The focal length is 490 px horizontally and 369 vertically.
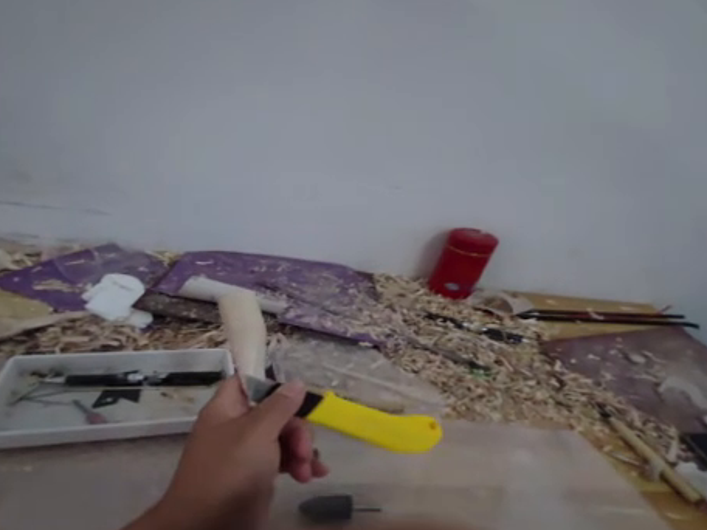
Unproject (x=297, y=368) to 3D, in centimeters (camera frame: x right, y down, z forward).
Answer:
(-5.7, 13.8, 48.0)

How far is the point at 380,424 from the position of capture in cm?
33.1

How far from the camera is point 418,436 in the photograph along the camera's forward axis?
0.35m

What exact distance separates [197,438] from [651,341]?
651 mm

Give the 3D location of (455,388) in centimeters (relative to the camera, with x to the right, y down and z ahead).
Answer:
(10.3, 16.8, 48.8)

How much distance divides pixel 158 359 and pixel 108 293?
136 mm

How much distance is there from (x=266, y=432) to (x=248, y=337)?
0.245 ft

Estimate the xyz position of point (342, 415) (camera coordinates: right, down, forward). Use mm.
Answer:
(-8, 132, 315)

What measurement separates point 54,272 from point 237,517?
1.608ft

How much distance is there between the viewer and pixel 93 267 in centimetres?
59.6

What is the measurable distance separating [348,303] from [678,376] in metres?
0.42

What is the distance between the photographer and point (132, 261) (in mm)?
630

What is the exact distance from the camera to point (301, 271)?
67.4cm

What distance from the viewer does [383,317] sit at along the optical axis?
58.5 centimetres

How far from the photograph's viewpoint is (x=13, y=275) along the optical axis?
1.852 ft

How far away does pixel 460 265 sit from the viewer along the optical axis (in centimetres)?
66.6

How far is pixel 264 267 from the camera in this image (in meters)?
0.67

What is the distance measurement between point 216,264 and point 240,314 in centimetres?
35.5
